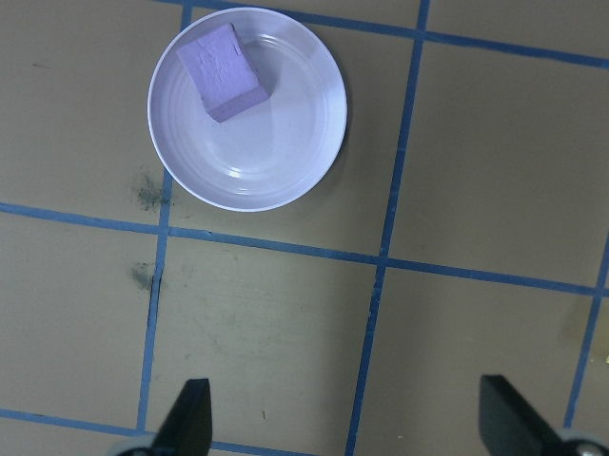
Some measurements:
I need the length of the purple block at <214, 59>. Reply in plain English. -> The maximum extent of the purple block at <214, 59> is roughly 7.5 centimeters.
